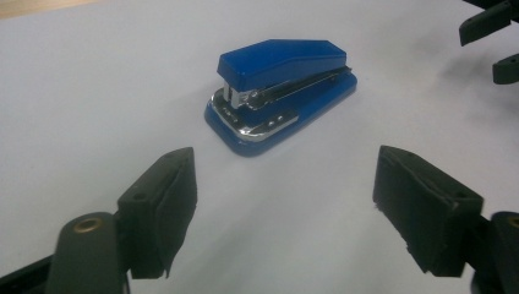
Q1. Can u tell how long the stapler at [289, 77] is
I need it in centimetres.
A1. I'd say 11.6 cm.

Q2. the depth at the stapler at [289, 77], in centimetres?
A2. Looks like 17.8 cm.

